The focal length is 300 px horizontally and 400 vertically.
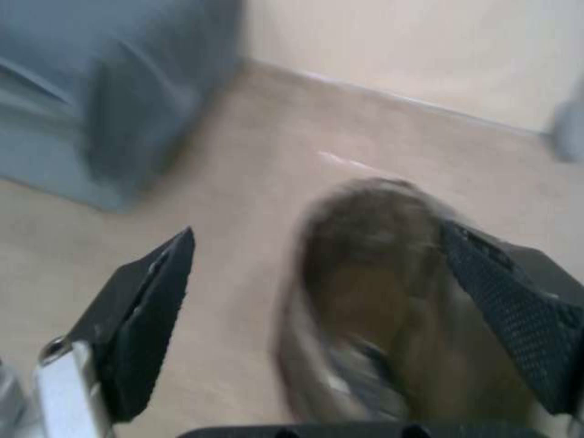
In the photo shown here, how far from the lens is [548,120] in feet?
3.564

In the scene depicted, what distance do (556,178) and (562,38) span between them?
0.340 m

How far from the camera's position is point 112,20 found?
49.6 centimetres

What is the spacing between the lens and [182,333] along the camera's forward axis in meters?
0.517

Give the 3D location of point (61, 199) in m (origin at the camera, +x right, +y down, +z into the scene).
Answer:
(-0.498, -0.042, 0.642)

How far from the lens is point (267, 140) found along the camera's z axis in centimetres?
89.3

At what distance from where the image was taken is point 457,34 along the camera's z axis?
1.015 m

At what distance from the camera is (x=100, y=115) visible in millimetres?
480

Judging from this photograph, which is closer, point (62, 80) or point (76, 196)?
point (62, 80)

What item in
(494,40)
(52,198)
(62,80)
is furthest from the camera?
(494,40)

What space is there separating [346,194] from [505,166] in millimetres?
940

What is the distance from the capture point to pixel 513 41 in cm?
98.6

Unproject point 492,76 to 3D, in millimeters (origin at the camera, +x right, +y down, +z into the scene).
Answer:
(725, -402, 1058)

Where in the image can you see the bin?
[377, 304]

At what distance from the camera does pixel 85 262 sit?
0.567m

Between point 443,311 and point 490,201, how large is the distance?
26.27 inches

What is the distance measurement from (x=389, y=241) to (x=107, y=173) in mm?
488

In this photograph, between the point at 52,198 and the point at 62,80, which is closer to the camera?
the point at 62,80
